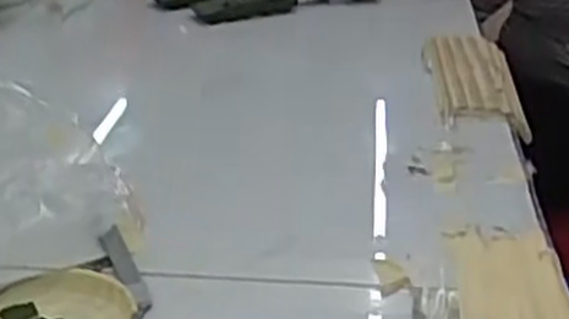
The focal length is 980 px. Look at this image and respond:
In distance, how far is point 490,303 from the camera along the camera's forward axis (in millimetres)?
492

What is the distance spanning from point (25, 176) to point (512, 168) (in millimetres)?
303

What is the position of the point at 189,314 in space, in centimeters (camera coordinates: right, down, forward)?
(-4.8, 7.8, 49.2)

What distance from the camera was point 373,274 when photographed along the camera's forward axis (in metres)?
0.517

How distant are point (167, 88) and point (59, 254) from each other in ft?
1.797

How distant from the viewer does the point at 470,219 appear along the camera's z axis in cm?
58.3

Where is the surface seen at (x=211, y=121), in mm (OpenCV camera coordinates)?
(-85, -44, 1140)

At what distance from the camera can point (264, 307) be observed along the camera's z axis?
19.62 inches

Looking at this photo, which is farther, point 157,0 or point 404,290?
point 157,0

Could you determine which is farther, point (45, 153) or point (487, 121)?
point (487, 121)

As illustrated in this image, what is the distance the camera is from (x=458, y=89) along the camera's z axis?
33.86 inches

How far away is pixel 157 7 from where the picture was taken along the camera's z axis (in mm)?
1050

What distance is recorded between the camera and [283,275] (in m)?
0.522

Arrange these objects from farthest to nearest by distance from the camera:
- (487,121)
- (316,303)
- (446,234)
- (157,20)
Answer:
(157,20) > (487,121) > (446,234) > (316,303)

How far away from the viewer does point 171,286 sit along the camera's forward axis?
0.502m

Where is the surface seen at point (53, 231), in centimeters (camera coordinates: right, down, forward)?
(-13.1, 4.1, 55.2)

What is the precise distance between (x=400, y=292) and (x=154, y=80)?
0.615 meters

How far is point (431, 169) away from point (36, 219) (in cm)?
25.8

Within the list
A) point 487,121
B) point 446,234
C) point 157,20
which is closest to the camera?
point 446,234

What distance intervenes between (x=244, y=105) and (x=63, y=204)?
553 millimetres

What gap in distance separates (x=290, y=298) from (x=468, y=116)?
27.6cm

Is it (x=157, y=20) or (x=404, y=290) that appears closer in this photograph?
(x=404, y=290)

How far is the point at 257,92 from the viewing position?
1.091m
